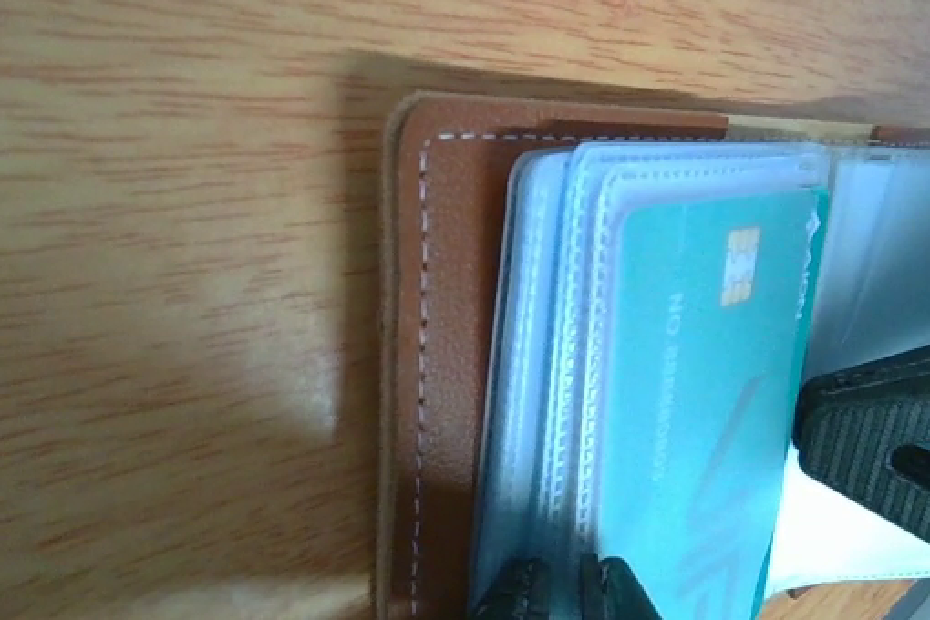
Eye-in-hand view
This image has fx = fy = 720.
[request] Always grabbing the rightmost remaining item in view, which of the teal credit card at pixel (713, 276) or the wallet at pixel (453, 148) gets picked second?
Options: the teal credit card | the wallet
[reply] the wallet
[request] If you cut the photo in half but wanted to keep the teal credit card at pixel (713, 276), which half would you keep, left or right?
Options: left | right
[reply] right
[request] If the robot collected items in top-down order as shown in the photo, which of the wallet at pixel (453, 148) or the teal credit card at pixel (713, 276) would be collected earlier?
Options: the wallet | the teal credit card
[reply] the wallet
